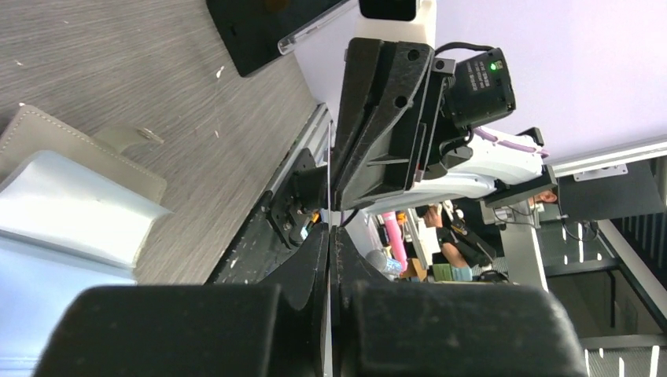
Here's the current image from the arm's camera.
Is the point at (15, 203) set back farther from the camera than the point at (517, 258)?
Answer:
No.
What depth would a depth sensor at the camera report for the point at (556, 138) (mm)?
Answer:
Approx. 740 mm.
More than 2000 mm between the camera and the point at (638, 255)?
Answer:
Yes.
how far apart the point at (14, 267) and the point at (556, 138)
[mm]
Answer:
Approx. 879 mm.
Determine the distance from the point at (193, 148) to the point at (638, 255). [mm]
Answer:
Approx. 5357 mm.
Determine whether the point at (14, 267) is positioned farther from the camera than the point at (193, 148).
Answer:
No.
